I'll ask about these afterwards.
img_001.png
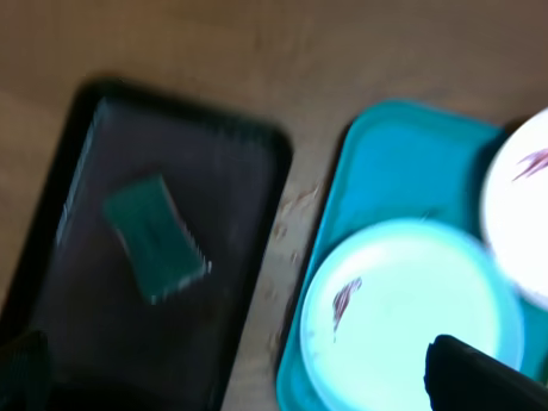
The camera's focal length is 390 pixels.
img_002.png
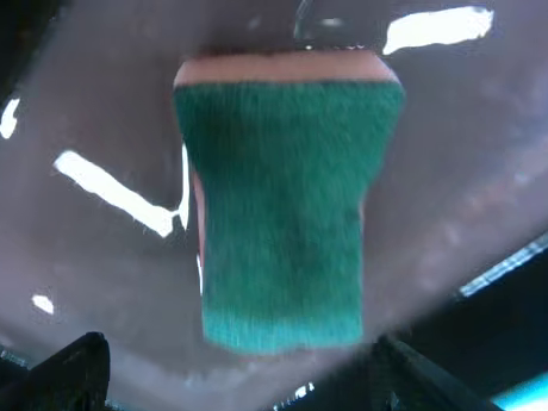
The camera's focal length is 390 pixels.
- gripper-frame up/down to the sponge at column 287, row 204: 2.8cm up
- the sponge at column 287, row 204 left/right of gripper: Right
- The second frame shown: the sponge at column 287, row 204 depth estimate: 10.7cm
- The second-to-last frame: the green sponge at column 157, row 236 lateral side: Left
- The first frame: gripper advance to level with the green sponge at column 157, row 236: 22.7cm
